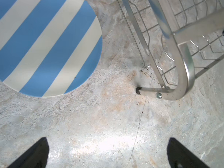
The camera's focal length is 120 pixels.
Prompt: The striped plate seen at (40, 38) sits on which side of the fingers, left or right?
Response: left

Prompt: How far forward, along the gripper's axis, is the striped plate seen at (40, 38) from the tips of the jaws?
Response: 17.3 centimeters

